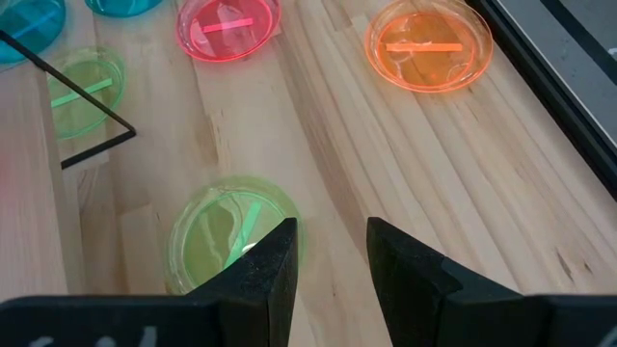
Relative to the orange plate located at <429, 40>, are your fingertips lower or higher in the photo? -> Lower
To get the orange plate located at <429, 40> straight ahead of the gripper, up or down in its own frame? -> Up
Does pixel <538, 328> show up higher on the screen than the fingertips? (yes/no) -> No
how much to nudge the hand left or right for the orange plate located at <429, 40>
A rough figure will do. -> Right by 15 centimeters
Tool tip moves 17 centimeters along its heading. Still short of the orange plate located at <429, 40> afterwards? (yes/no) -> Yes
